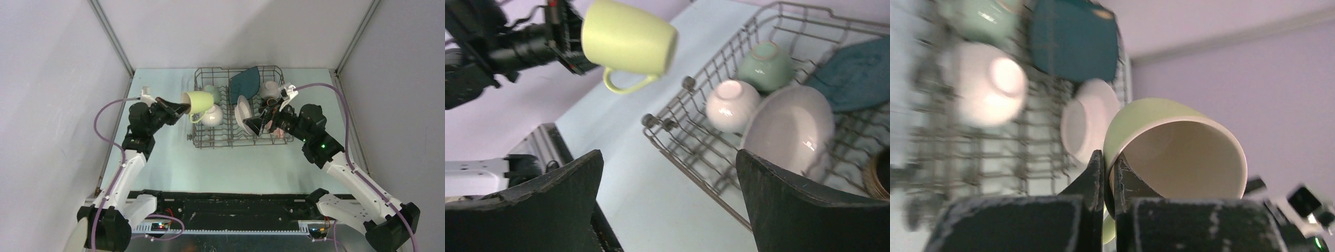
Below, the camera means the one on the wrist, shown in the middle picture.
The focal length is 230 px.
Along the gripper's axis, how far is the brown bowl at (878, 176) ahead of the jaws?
Estimated 0.063 metres.
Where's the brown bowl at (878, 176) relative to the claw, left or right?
Right, no doubt.
